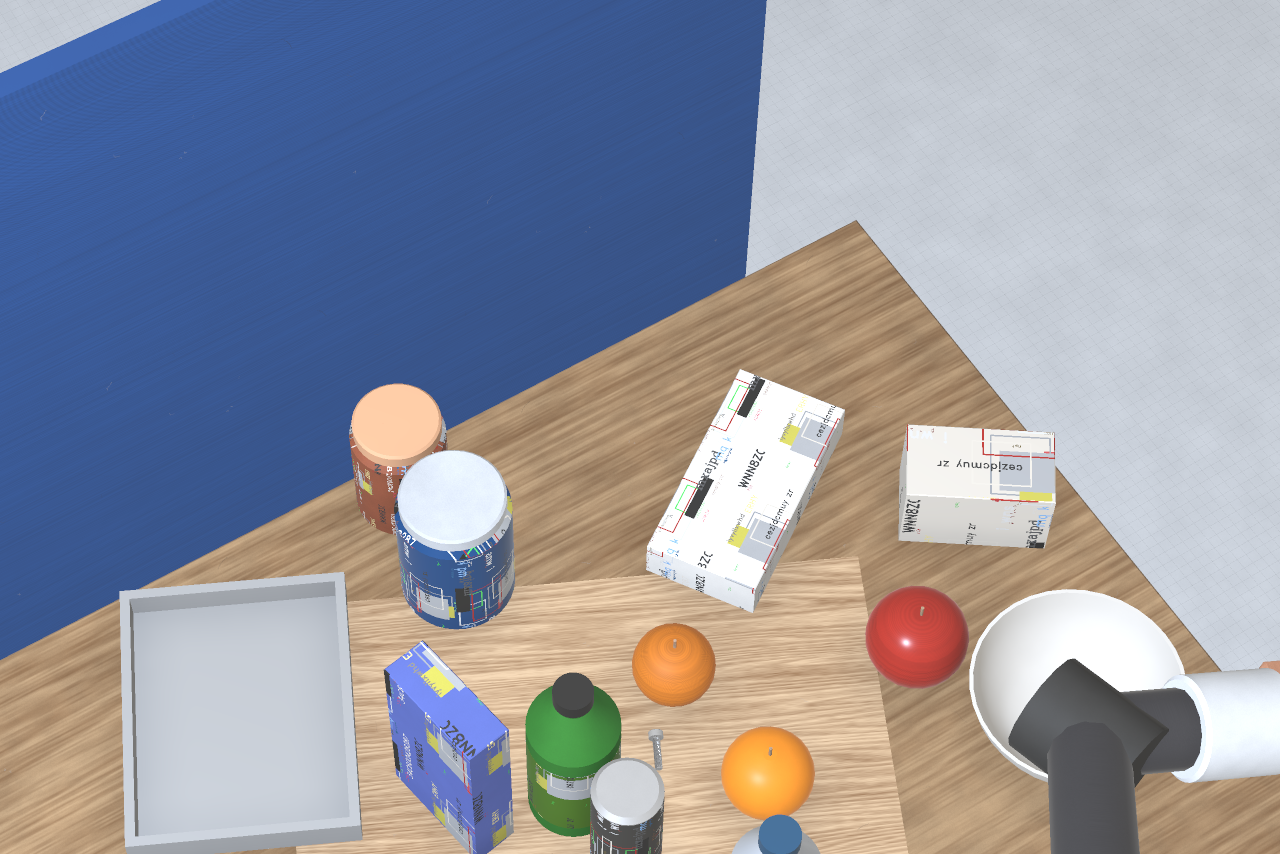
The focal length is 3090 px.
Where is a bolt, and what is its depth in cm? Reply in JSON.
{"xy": [656, 740], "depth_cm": 236.2}
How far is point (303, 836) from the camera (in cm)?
230.7
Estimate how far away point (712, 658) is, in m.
2.361
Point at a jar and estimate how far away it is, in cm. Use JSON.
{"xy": [391, 445], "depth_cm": 236.9}
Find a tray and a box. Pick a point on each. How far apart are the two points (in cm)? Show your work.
Tray: pixel (238, 716), depth ≈ 237.3 cm
Box: pixel (977, 486), depth ≈ 241.1 cm
Difference across the image ≈ 59.9 cm
Depth difference = 241.1 − 237.3 = 3.8 cm
Total distance = √(difference across the image² + depth difference²) = √(59.9² + 3.8²) = 60.0 cm
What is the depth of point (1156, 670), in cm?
237.1
